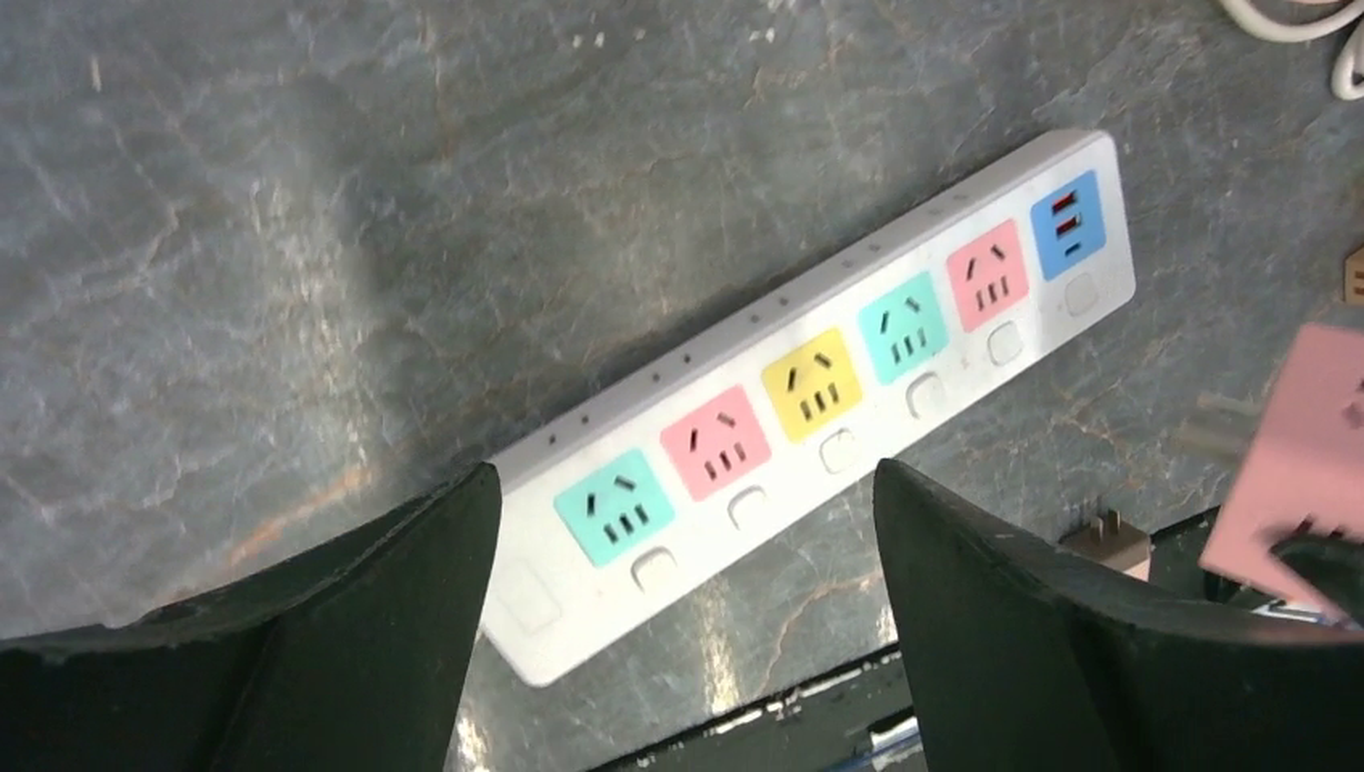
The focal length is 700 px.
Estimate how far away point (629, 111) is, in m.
0.23
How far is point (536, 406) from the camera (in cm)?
25.1
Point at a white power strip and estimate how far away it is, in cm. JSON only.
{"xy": [698, 457], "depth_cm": 24.6}
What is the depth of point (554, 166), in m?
0.23
